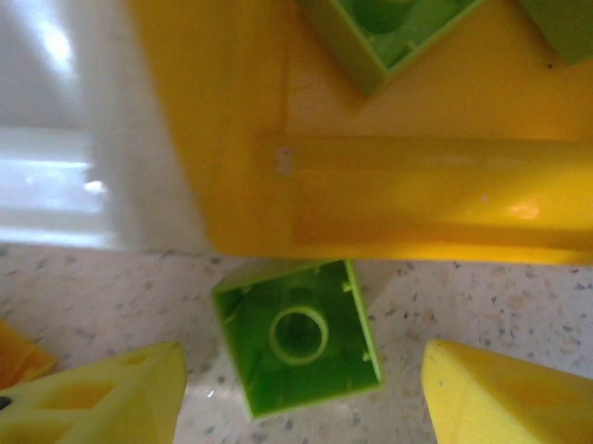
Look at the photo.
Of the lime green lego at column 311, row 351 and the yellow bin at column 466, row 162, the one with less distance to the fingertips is the lime green lego.
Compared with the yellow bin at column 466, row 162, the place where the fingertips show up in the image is lower.
